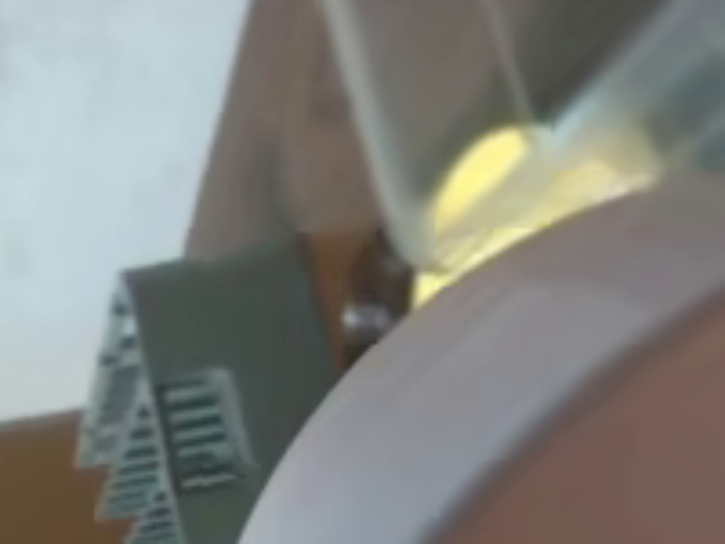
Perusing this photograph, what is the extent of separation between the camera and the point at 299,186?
63.2cm

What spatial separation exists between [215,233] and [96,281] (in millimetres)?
180

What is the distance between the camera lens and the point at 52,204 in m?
0.824

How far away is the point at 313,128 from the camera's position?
0.600 metres

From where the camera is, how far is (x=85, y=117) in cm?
73.9

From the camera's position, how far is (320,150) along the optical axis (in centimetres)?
59.4

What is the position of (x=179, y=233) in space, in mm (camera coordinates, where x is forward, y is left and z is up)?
(914, 145, 29)

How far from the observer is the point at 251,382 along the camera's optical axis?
0.611 m

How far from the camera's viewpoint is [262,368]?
0.615 metres

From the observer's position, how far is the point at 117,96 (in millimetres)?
730

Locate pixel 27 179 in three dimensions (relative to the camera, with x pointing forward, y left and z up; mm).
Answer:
(780, 227, 62)

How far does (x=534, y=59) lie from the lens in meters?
0.256

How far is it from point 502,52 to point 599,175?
0.056 metres

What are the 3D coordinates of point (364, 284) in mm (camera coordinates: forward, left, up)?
(537, 1, -7)
